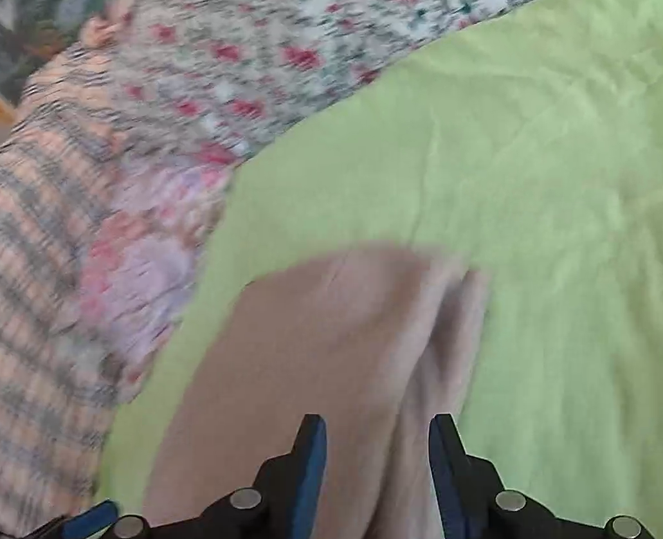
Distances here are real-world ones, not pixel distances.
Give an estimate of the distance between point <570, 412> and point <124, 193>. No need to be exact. 70 cm
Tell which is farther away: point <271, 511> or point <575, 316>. point <575, 316>
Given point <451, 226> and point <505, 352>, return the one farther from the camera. point <451, 226>
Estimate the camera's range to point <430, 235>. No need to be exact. 27 cm
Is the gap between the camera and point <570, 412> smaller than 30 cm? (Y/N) Y
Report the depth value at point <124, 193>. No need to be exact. 62 cm
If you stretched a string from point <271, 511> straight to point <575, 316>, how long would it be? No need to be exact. 17 cm
